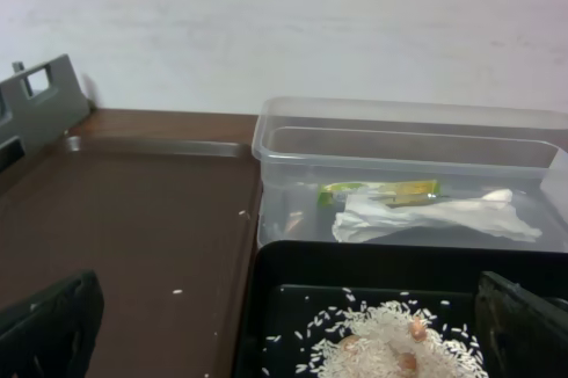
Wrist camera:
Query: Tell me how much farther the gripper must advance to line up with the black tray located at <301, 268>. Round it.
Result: 7 inches
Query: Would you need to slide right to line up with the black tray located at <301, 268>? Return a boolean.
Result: true
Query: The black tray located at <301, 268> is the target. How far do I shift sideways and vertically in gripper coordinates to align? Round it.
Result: right: 1 inch, then down: 5 inches
